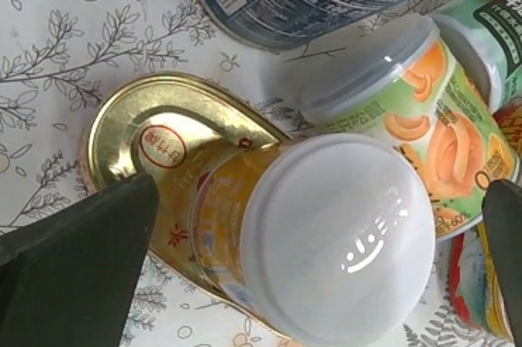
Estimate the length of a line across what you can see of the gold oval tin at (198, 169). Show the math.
Real size ≈ 6.4 cm
Endpoints: (151, 239), (244, 104)
Size in the image = sqrt((244 - 151)^2 + (239 - 104)^2) = 164 px
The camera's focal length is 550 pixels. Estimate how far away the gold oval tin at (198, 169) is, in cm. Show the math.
Depth = focal length * real size / size in the image = 550 * 6.4 / 164 = 21.5 cm
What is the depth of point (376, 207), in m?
0.169
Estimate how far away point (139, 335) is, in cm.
24.1
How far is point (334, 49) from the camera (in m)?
0.299
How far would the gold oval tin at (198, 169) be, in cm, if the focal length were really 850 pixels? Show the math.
Depth = focal length * real size / size in the image = 850 * 6.4 / 164 = 33.2 cm
